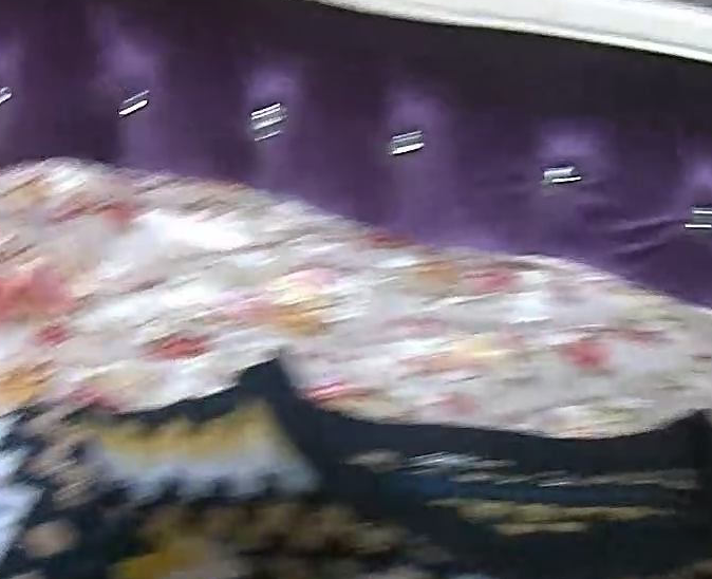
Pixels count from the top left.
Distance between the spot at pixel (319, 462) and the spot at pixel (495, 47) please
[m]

about 0.317 meters

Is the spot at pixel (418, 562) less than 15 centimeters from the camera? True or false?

false

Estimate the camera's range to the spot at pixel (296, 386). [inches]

about 10.5 inches

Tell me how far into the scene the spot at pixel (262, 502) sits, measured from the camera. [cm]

about 21.8 centimeters

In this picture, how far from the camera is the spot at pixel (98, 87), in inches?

about 18.7 inches

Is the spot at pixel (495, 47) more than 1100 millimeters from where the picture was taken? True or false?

false

